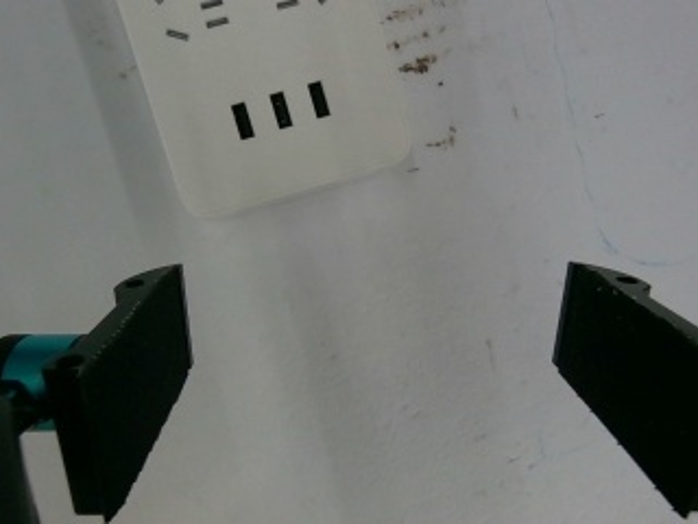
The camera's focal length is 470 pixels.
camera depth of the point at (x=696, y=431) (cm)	7
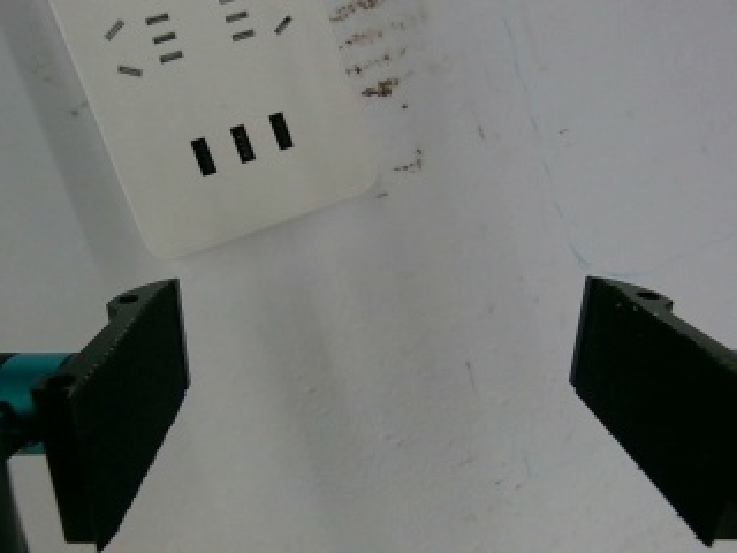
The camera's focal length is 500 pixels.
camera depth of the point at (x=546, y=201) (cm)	22
